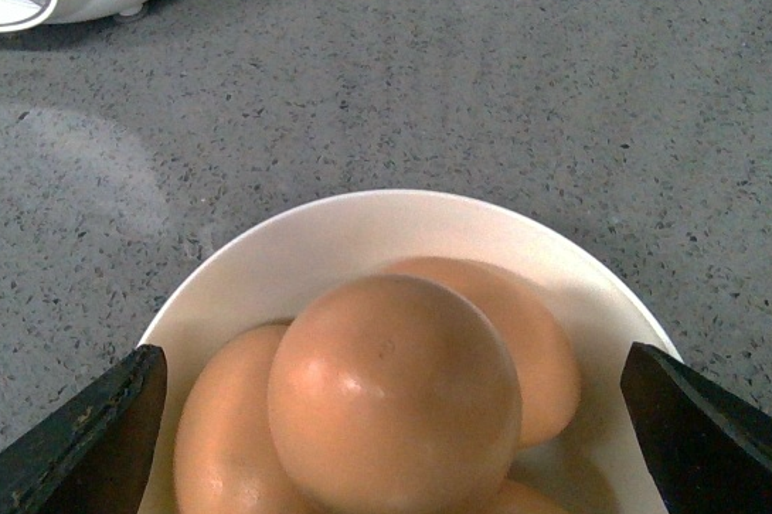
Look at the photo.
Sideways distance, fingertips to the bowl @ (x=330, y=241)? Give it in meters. left 0.010
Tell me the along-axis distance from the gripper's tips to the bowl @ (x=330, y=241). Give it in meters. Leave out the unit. 0.047
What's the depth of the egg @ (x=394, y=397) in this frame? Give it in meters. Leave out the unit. 0.078
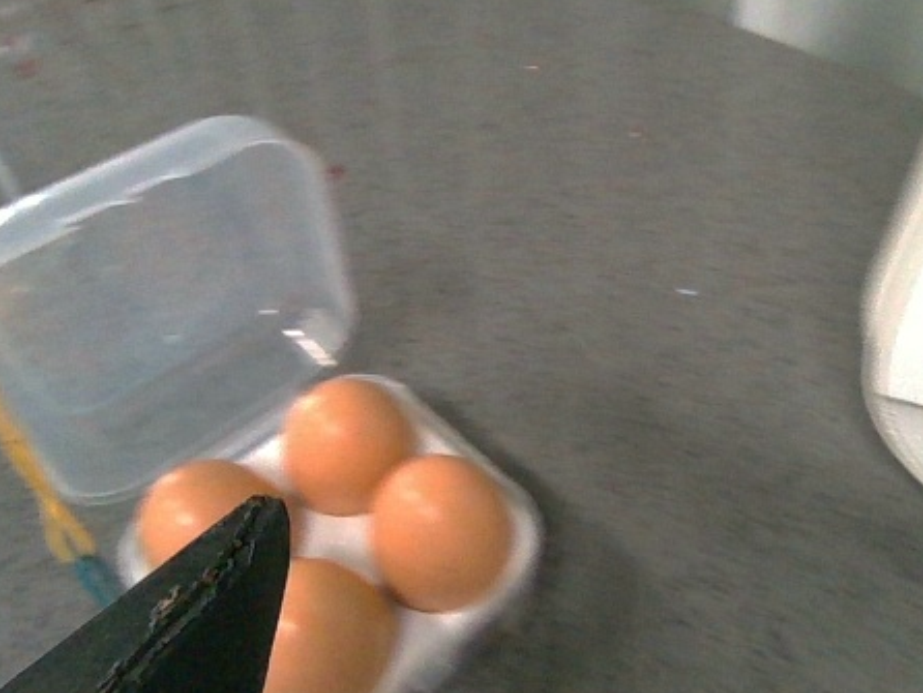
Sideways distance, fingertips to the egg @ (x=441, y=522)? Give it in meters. left 0.036
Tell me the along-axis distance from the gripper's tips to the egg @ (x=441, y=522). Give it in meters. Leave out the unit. 0.097
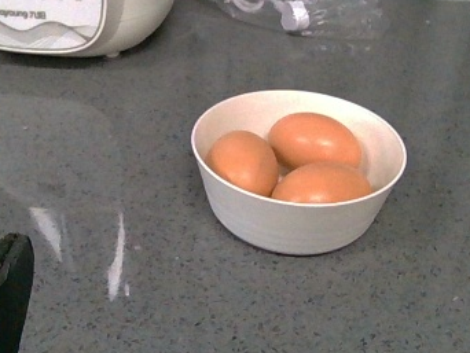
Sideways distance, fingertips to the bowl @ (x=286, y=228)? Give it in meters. right 0.035
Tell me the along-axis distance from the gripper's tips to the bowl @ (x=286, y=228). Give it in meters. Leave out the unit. 0.137
